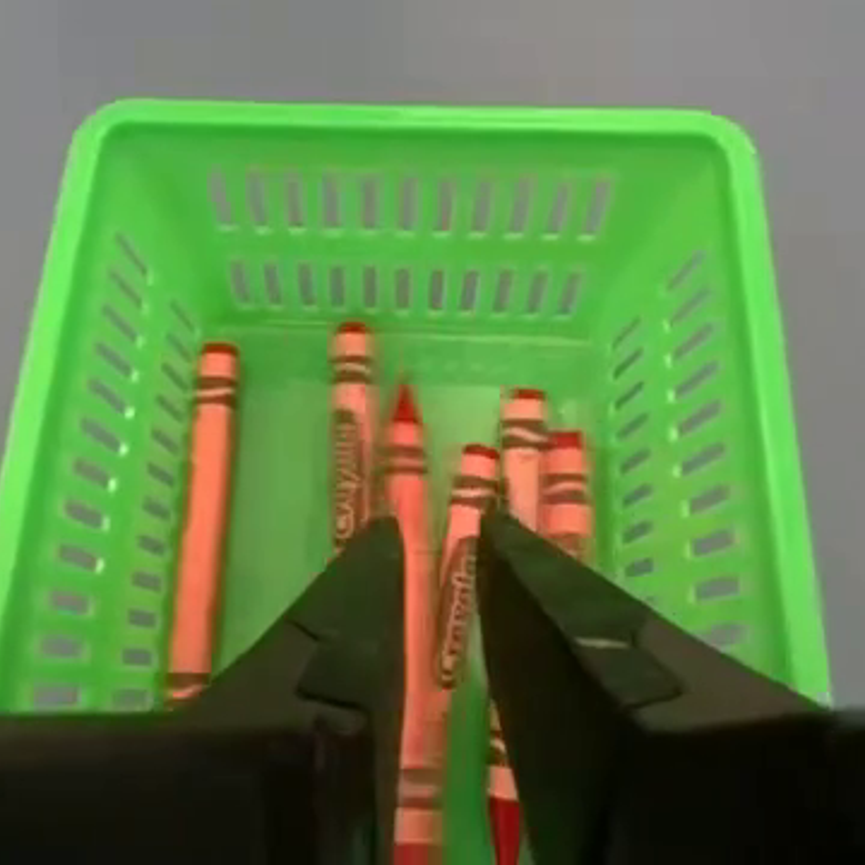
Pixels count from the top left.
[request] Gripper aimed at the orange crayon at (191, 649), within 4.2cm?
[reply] no
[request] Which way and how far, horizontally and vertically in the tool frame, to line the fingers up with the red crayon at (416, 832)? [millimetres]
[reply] left: 1mm; down: 58mm
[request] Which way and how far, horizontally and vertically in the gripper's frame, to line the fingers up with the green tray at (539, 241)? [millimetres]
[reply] right: 24mm; up: 37mm
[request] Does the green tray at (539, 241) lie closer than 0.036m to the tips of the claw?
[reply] no
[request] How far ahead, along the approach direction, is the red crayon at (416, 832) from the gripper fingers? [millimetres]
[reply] around 7mm
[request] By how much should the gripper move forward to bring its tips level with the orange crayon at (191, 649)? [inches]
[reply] around 1.2in
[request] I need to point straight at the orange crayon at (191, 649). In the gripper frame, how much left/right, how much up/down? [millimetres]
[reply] left: 44mm; down: 37mm
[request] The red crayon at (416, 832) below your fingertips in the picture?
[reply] yes
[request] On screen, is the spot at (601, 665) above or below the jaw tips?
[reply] below
